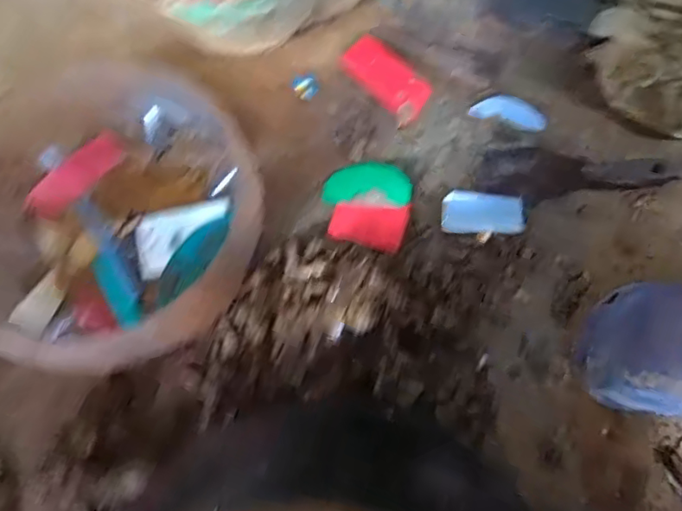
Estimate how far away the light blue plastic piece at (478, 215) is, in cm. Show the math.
Endpoints: (440, 212), (526, 216)
Actual size ≈ 8.4 cm
Size in pixels = √((526 − 440)² + (216 − 212)²) = 86 px
Focal length ≈ 580 px
Distance = focal length × actual size / size in pixels = 580 × 8.4 / 86 = 56.7 cm
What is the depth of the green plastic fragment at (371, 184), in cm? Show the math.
Endpoints: (323, 185), (413, 186)
Actual size ≈ 9.1 cm
Size in pixels = √((413 − 323)² + (186 − 185)²) = 90 px
Distance = focal length × actual size / size in pixels = 580 × 9.1 / 90 = 58.6 cm
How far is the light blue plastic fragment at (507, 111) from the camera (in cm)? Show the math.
Endpoints: (470, 106), (546, 127)
Actual size ≈ 8.3 cm
Size in pixels = √((546 − 470)² + (127 − 106)²) = 79 px
Distance = focal length × actual size / size in pixels = 580 × 8.3 / 79 = 60.9 cm
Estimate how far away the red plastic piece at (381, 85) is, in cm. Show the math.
Endpoints: (350, 45), (421, 111)
Actual size ≈ 10.5 cm
Size in pixels = √((421 − 350)² + (111 − 45)²) = 97 px
Distance = focal length × actual size / size in pixels = 580 × 10.5 / 97 = 62.8 cm
